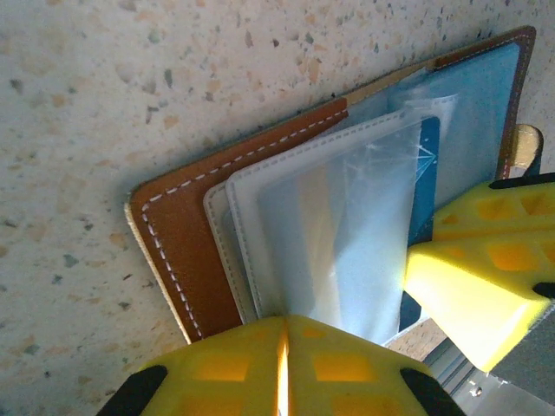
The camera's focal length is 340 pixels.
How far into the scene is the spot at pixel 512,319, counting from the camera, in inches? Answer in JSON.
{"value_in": 3.4}
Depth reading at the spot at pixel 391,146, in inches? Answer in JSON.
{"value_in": 3.5}
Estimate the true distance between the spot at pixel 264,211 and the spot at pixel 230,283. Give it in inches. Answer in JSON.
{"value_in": 0.8}
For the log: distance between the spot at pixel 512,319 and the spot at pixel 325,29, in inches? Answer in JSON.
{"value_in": 3.4}
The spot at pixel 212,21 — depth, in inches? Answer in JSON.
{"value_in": 2.5}
